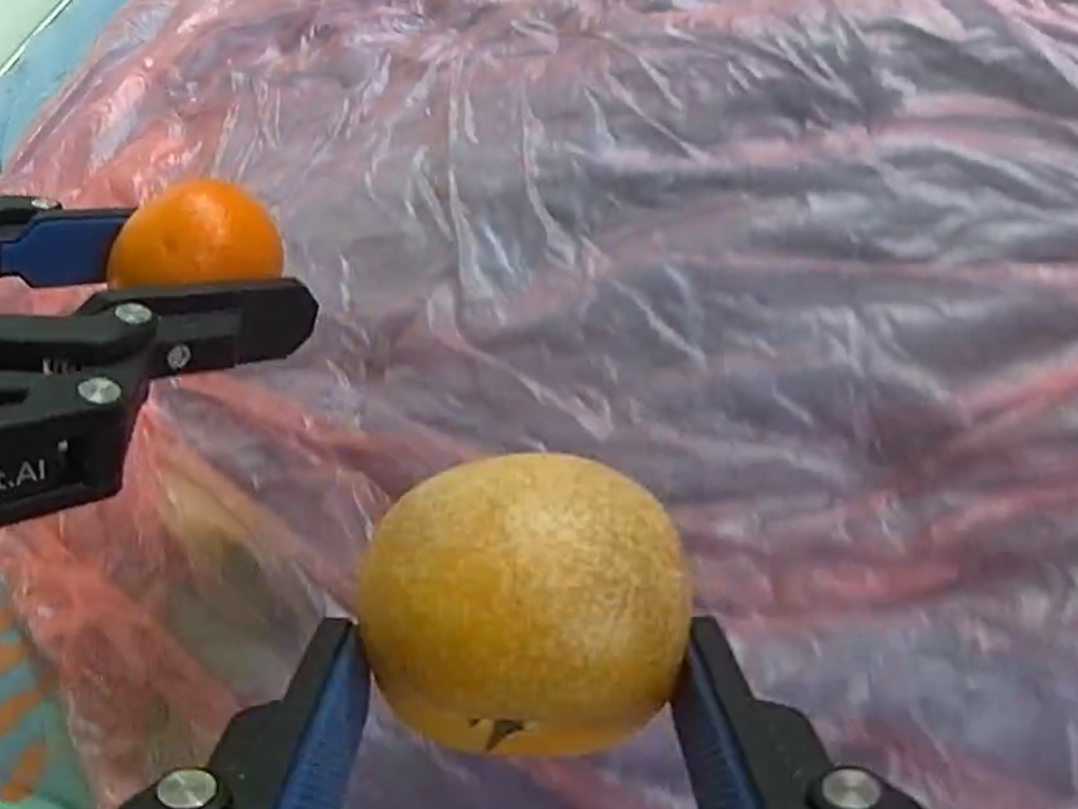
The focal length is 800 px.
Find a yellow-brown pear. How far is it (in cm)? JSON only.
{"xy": [525, 596], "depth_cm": 9.7}
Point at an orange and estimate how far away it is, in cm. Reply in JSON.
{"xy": [194, 234], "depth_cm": 15.5}
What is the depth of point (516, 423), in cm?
19.1
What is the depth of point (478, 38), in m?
0.28
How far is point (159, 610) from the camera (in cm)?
20.3
